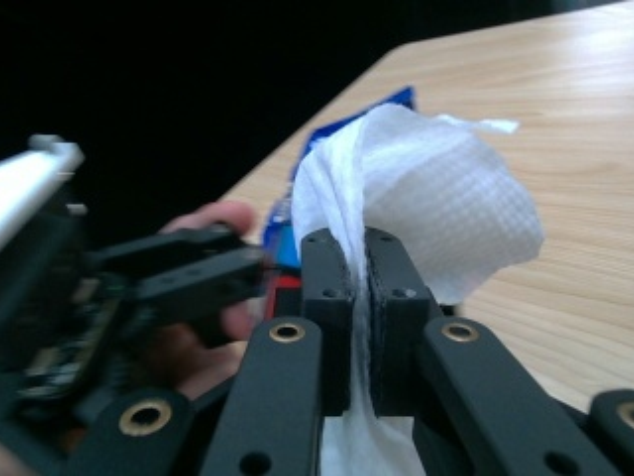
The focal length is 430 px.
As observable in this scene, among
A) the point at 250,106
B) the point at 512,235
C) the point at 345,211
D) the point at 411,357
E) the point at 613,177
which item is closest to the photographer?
the point at 411,357

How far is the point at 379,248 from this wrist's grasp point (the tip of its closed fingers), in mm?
21

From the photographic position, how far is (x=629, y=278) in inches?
8.18

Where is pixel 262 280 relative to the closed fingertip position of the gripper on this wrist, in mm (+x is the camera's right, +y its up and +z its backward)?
(-28, -7, -50)

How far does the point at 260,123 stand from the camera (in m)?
0.862

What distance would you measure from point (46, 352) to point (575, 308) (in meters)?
0.225

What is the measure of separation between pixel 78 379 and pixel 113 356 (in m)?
0.015

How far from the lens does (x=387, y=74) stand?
0.573 metres

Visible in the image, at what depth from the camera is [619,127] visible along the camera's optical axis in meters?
0.289

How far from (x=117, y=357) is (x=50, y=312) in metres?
0.028

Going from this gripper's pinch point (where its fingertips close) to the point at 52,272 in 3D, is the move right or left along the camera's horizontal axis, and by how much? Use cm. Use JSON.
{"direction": "left", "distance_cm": 8.6}

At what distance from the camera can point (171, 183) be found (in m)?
0.763

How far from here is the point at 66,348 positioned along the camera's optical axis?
136 millimetres

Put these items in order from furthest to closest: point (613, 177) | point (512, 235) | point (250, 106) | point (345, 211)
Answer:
point (250, 106), point (613, 177), point (512, 235), point (345, 211)

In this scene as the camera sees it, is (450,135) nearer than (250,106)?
Yes

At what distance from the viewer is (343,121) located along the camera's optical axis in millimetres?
410

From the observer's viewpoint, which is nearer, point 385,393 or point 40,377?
point 385,393

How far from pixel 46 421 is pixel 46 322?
0.032 m

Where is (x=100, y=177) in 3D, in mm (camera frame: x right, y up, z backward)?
(-352, 98, -691)

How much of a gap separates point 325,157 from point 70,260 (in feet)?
0.290

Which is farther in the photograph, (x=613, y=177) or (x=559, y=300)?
(x=613, y=177)

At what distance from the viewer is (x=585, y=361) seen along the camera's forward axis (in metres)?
0.189

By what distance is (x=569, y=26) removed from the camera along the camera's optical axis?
0.428m

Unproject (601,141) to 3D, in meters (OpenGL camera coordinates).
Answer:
(0.190, 0.064, -0.287)

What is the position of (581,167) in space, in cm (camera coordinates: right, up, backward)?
(17.0, 4.5, -27.8)

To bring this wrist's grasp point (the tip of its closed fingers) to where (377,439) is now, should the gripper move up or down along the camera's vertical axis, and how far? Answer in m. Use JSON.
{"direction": "down", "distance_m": 0.031}

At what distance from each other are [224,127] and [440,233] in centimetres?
76.2
